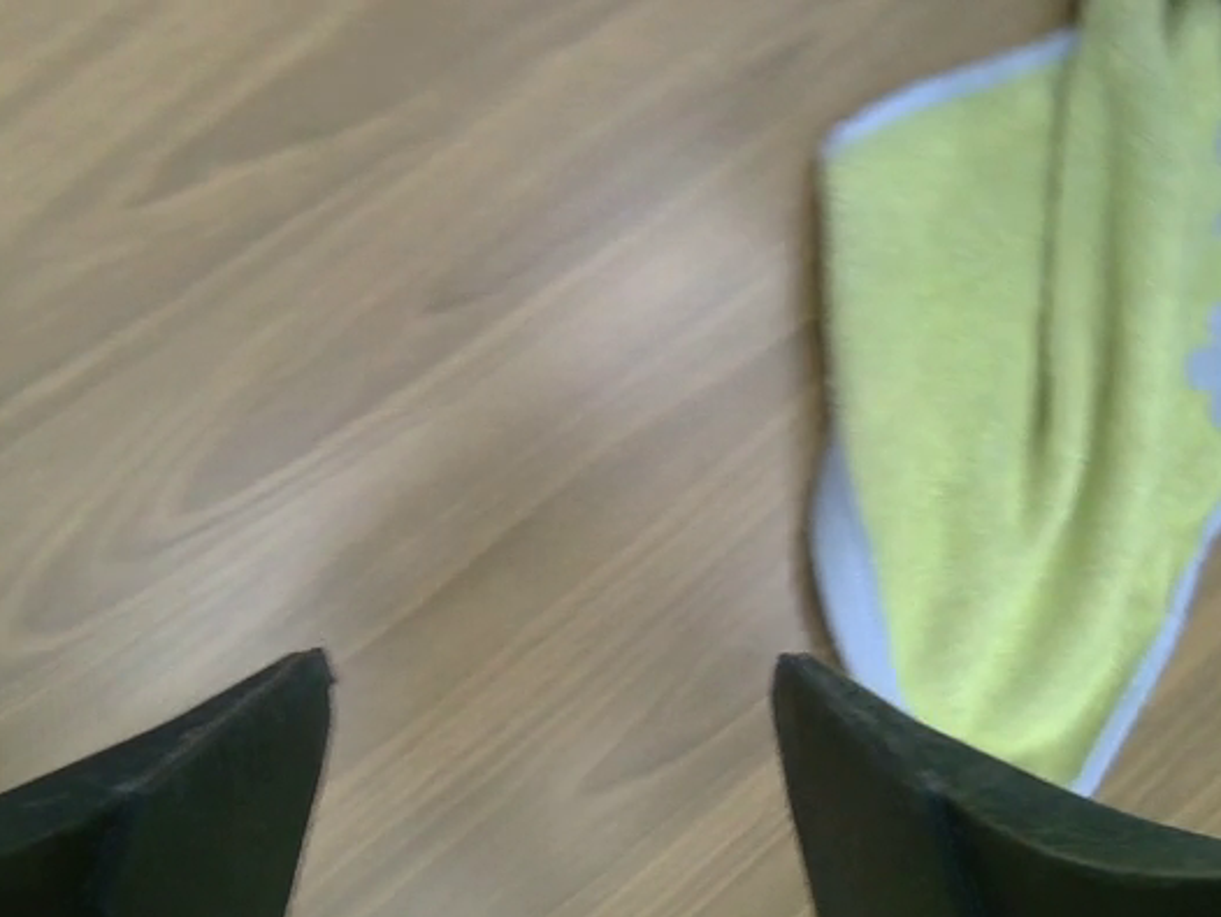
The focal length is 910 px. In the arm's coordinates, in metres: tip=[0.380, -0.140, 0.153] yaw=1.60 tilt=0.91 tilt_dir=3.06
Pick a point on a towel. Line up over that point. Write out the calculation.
Towel: pixel (1073, 249)
Going straight down, the gripper lands at: (512, 627)
Error right in the image ≈ 0.188 m
Error up in the image ≈ 0.123 m
Image right, in the arm's axes = (cos(yaw), sin(yaw)) = (cos(1.60), sin(1.60)) = (-0.029, 1.000)
Image up, in the arm's axes = (-sin(yaw), cos(yaw)) = (-1.000, -0.029)
Move = error right · image right + error up · image up = 0.188 · (-0.029, 1.000) + 0.123 · (-1.000, -0.029) = (-0.128, 0.184) m
Target = tip + move = (0.380, -0.140) + (-0.128, 0.184) = (0.252, 0.044) m
Length of the move = √((-0.128)² + 0.184²) = 0.224 m
Lined up to begin with (within 0.02 m)? 0.224 ≥ 0.02, so no
